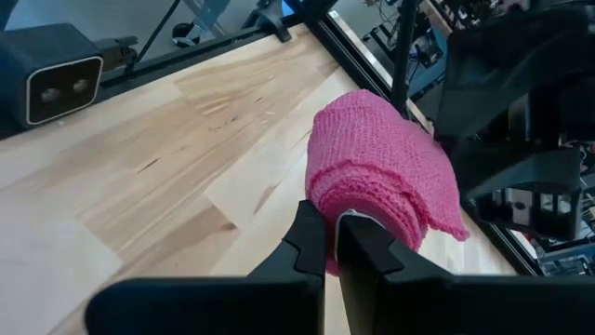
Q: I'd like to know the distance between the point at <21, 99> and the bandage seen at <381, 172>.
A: ~18.2 cm
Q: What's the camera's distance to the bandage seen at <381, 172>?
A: 9.6 cm, roughly.
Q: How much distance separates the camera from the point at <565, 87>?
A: Its depth is about 16.0 cm.
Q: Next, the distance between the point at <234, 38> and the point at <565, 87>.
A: Around 32.3 cm, point to point.
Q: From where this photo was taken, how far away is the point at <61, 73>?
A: Around 16.0 cm.
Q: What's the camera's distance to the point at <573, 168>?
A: The point at <573, 168> sits about 15.6 cm away.
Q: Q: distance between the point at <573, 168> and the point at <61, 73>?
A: Around 27.6 cm, point to point.
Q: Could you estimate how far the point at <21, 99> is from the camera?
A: That's 15.4 cm.
